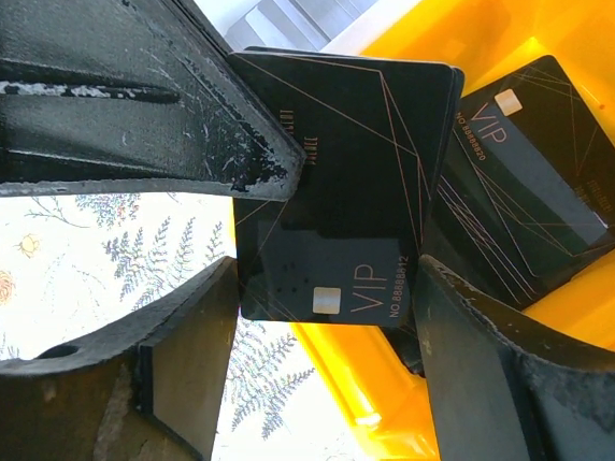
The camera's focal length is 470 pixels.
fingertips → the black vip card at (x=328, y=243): 2.0 centimetres
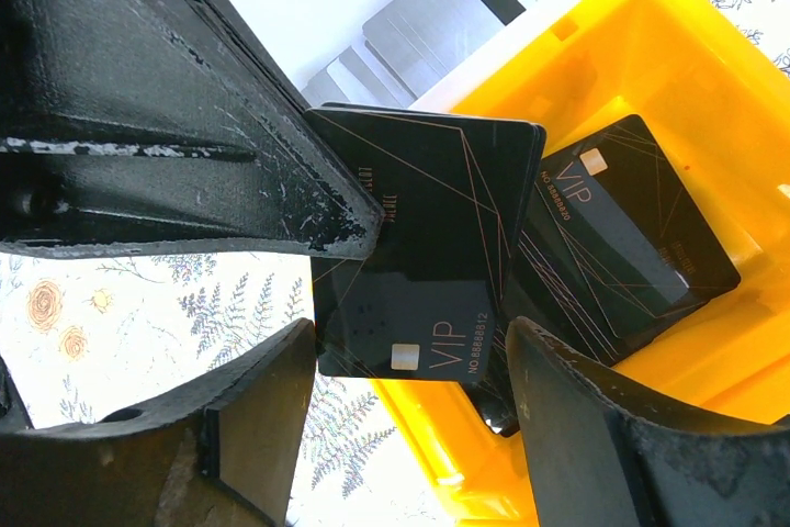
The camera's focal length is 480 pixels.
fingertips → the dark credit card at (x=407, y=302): 1.9 centimetres
